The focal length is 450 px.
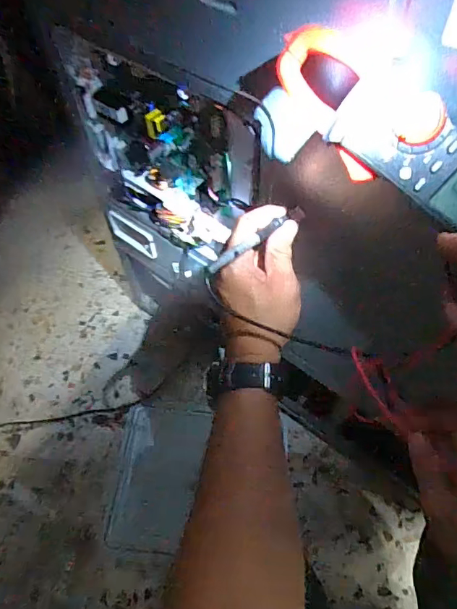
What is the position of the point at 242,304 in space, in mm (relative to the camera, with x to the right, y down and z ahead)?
(12, 0, 378)

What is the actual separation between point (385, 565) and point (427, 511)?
24.0cm

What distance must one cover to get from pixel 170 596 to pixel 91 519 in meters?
0.524

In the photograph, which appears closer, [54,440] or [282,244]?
[282,244]

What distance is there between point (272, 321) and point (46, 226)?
92.2cm

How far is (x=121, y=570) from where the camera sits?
2.365 ft

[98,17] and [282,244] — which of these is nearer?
[282,244]

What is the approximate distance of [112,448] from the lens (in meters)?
0.843

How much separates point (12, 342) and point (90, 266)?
24.2cm

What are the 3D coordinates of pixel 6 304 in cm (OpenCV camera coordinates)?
(-50.2, 0.1, 102.9)

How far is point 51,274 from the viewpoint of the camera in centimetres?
107.2

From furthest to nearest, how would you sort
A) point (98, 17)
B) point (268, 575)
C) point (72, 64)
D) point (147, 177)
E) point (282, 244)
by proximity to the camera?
point (147, 177)
point (72, 64)
point (98, 17)
point (282, 244)
point (268, 575)

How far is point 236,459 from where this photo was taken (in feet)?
1.174

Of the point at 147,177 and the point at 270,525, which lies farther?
the point at 147,177

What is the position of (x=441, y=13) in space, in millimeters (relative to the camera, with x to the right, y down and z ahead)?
(114, -156, 243)

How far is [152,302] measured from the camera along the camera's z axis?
978 mm

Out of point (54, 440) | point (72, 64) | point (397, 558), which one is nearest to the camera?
point (72, 64)

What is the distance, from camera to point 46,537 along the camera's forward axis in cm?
77.2

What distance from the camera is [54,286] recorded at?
105.2cm

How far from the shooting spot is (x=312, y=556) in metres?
0.729

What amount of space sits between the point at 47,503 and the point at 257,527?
0.603 meters

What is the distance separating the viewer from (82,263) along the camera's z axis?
1080 millimetres

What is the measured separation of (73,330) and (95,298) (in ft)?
0.302
